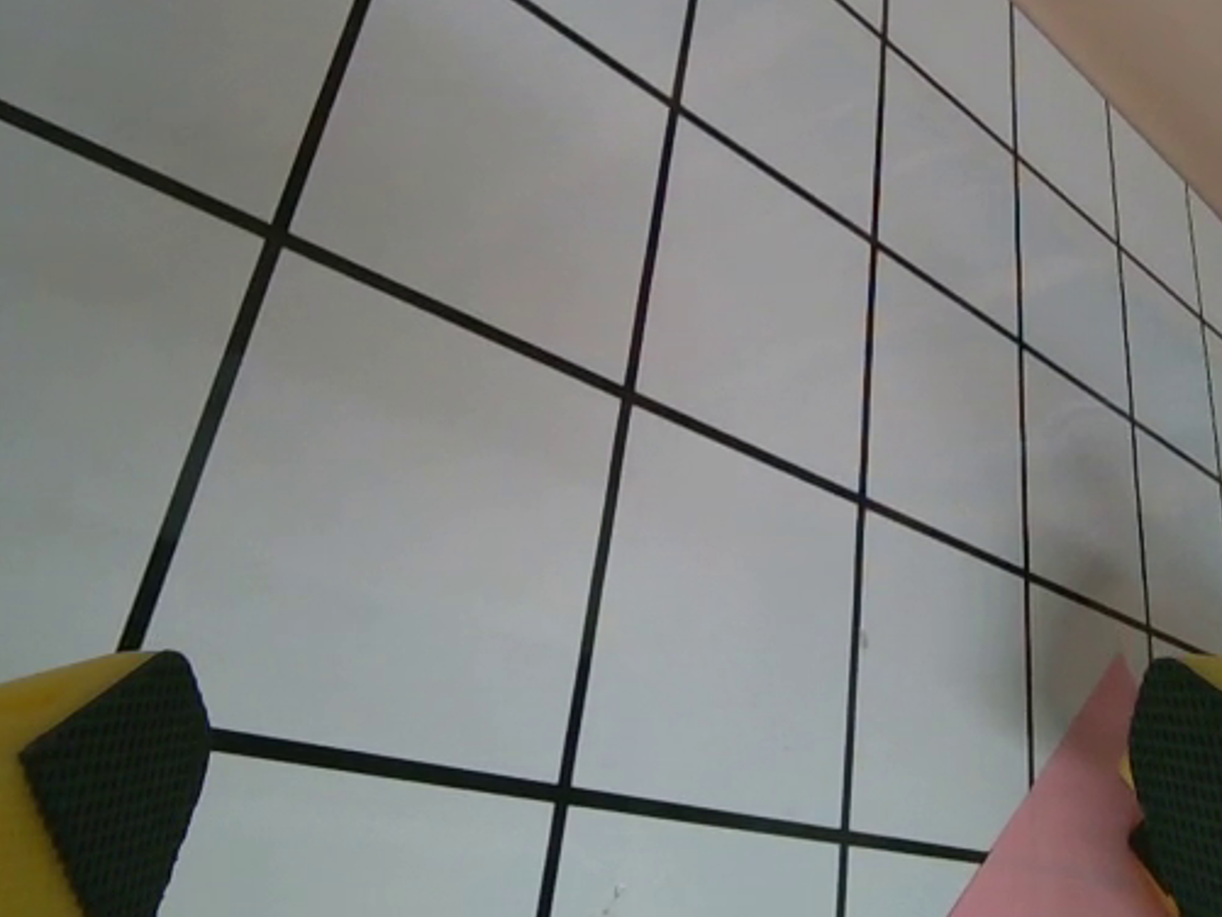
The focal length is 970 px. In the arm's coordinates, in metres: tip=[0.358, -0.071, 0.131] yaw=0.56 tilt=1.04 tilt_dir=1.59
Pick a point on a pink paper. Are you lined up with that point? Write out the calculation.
Pink paper: pixel (1062, 867)
Going straight down, the gripper lands at: (232, 707)
Error right in the picture ≈ 0.294 m
Error up in the picture ≈ -0.051 m
Picture right, in the arm's axes = (cos(yaw), sin(yaw)) = (cos(0.56), sin(0.56)) = (0.847, 0.531)
Picture up, in the arm's axes = (-sin(yaw), cos(yaw)) = (-0.531, 0.847)
Move = error right × picture right + error up × picture up = 0.294 × (0.847, 0.531) + (-0.051) × (-0.531, 0.847) = (0.276, 0.113) m
Target = tip + move = (0.358, -0.071) + (0.276, 0.113) = (0.634, 0.042) m
Length of the move = √(0.276² + 0.113²) = 0.298 m
Lined up (within 0.02 m)? 0.298 ≥ 0.02, so no
